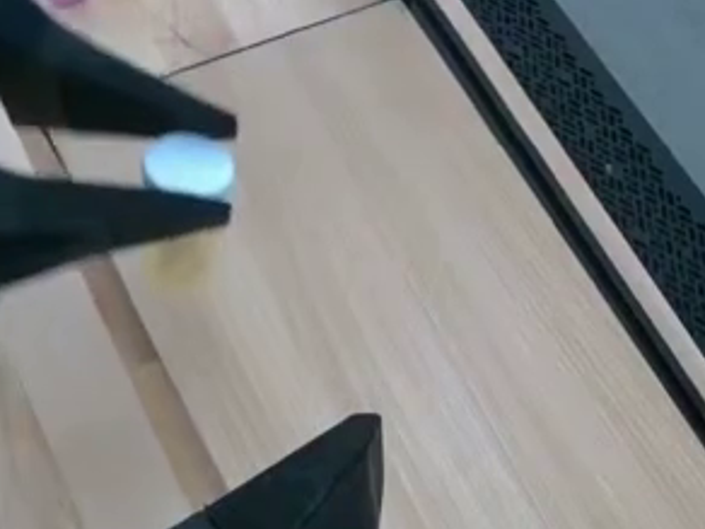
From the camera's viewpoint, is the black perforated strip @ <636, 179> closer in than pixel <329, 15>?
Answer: No.
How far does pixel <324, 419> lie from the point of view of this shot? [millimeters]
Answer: Somewhere near 354 mm.
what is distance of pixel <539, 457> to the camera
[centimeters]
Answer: It's roughly 34.6 cm from the lens.
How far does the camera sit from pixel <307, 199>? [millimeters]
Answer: Approximately 402 mm.
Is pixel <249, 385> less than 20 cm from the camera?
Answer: No.
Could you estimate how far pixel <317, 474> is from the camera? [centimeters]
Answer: Around 8.5 cm.
